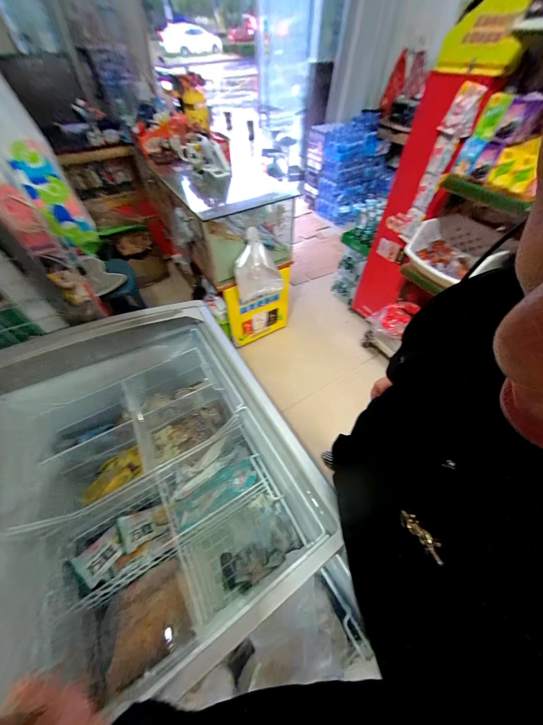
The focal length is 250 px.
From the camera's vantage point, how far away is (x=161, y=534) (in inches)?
27.33

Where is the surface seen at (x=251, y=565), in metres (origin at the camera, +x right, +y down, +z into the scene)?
(-0.053, 0.545, 0.662)

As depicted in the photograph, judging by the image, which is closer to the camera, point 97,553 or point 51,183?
point 51,183

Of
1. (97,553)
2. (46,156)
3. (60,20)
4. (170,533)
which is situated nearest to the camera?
(46,156)

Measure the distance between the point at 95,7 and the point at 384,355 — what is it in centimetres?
208.0

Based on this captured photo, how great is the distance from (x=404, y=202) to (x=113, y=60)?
5.223 feet

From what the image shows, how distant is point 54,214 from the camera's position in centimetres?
52.3

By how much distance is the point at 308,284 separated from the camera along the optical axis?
219.8 centimetres

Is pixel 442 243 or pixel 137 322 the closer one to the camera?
pixel 137 322

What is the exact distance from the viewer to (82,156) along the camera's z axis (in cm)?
155.9

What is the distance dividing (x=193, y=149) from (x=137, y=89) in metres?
0.471

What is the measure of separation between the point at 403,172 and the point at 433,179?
21.0 centimetres

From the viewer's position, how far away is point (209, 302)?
160.6 centimetres

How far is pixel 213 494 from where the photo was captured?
25.23 inches

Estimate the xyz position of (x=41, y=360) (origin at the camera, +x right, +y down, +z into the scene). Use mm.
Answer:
(-600, -6, 642)

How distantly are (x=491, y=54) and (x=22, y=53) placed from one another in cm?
193.2

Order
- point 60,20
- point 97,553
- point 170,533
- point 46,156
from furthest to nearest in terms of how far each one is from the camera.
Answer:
point 60,20
point 170,533
point 97,553
point 46,156

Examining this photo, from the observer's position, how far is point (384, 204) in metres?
1.497

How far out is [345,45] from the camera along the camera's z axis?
179.3cm

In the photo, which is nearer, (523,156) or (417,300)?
(523,156)

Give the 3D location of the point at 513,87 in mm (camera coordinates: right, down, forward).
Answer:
(777, -883, 790)

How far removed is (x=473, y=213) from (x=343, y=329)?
3.372 ft

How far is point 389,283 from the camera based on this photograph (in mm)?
1693
